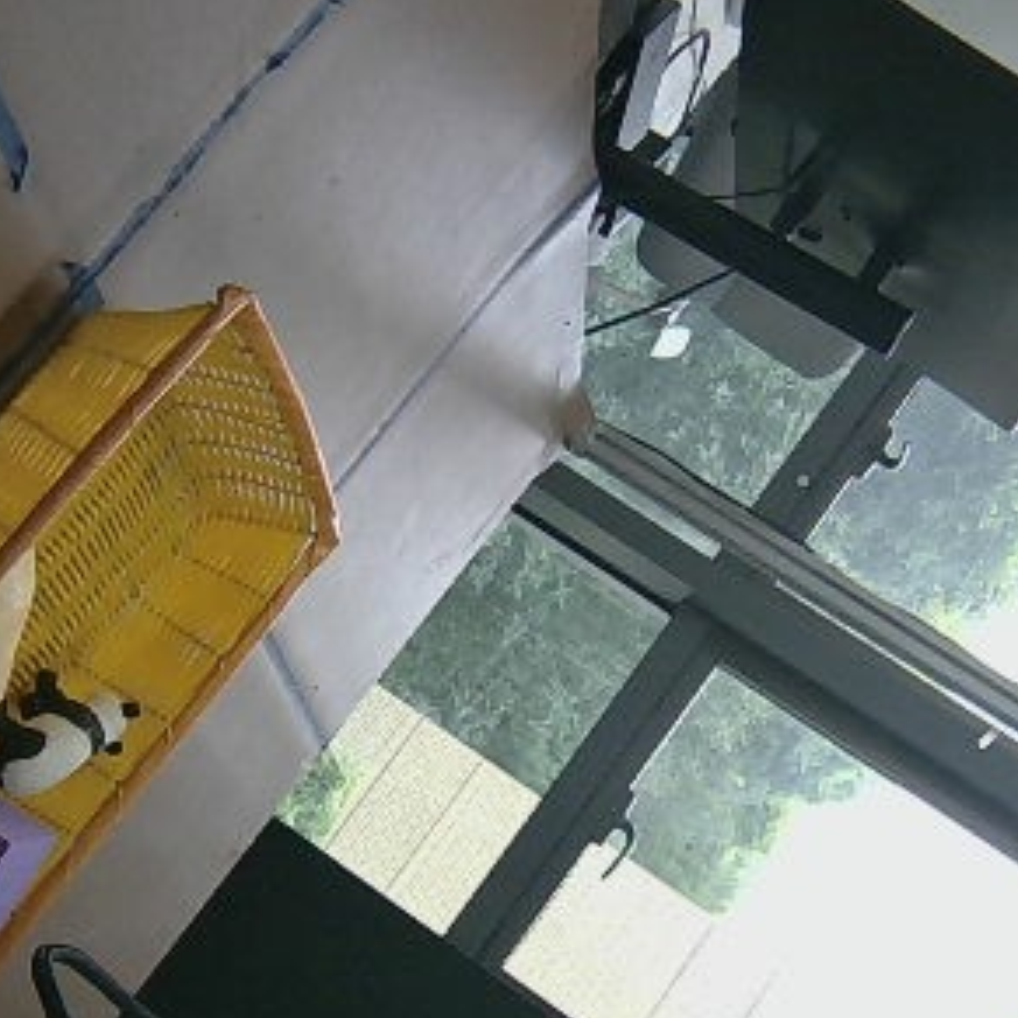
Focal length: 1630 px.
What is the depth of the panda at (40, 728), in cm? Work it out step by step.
True span ≈ 4.7 cm
Edges: (20, 701), (72, 771)
Span in pixels = √((72 − 20)² + (771 − 701)²) = 87 px
Distance = focal length × true span ÷ span in pixels = 1630 × 4.7 ÷ 87 = 88.1 cm
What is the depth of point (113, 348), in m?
0.696
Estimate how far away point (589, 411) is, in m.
1.533
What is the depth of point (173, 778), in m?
1.182
